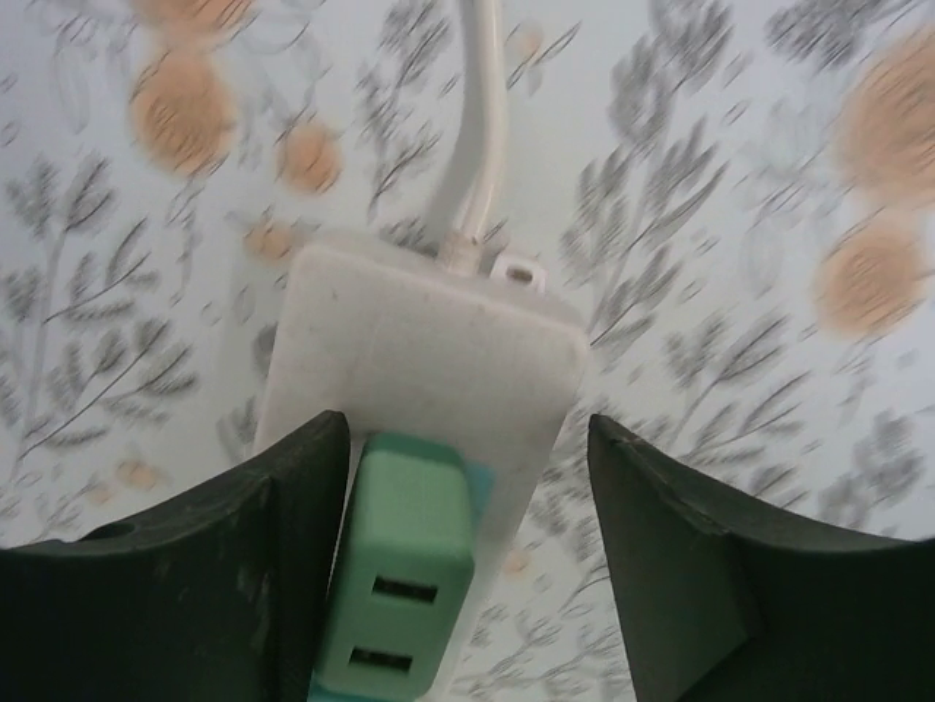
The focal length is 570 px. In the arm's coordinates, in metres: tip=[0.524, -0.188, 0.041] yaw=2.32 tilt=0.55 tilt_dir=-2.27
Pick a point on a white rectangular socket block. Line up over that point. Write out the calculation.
White rectangular socket block: pixel (425, 359)
Spot straight below the gripper: (466, 424)
Error right in the picture: about -0.011 m
Error up in the picture: about 0.018 m
Picture right, in the arm's axes = (cos(yaw), sin(yaw)) = (cos(2.32), sin(2.32)) = (-0.681, 0.732)
Picture up, in the arm's axes = (-sin(yaw), cos(yaw)) = (-0.732, -0.681)
Move = error right * picture right + error up * picture up = -0.011 * (-0.681, 0.732) + 0.018 * (-0.732, -0.681) = (-0.006, -0.020) m
New position = tip + move = (0.524, -0.188) + (-0.006, -0.020) = (0.518, -0.208) m
Length of the move = sqrt((-0.006)^2 + (-0.020)^2) = 0.021 m
Lined up already (within 0.02 m)? 0.021 >= 0.02, so no
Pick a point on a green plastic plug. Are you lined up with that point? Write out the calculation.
Green plastic plug: pixel (396, 563)
Spot straight below the gripper: (466, 424)
Error right in the picture: about -0.010 m
Error up in the picture: about -0.010 m
Picture right, in the arm's axes = (cos(yaw), sin(yaw)) = (cos(2.32), sin(2.32)) = (-0.681, 0.732)
Picture up, in the arm's axes = (-sin(yaw), cos(yaw)) = (-0.732, -0.681)
Move = error right * picture right + error up * picture up = -0.010 * (-0.681, 0.732) + (-0.010) * (-0.732, -0.681) = (0.014, -0.001) m
New position = tip + move = (0.524, -0.188) + (0.014, -0.001) = (0.538, -0.189) m
Length of the move = sqrt(0.014^2 + (-0.001)^2) = 0.014 m
Lined up (within 0.02 m)? 0.014 < 0.02, so yes
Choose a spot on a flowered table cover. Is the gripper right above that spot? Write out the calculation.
Flowered table cover: pixel (731, 176)
Spot straight below the gripper: (466, 424)
Error right in the picture: about 0.069 m
Error up in the picture: about 0.061 m
Picture right, in the arm's axes = (cos(yaw), sin(yaw)) = (cos(2.32), sin(2.32)) = (-0.681, 0.732)
Picture up, in the arm's axes = (-sin(yaw), cos(yaw)) = (-0.732, -0.681)
Move = error right * picture right + error up * picture up = 0.069 * (-0.681, 0.732) + 0.061 * (-0.732, -0.681) = (-0.092, 0.009) m
New position = tip + move = (0.524, -0.188) + (-0.092, 0.009) = (0.432, -0.179) m
Length of the move = sqrt((-0.092)^2 + 0.009^2) = 0.092 m
Lined up (within 0.02 m)? 0.092 >= 0.02, so no
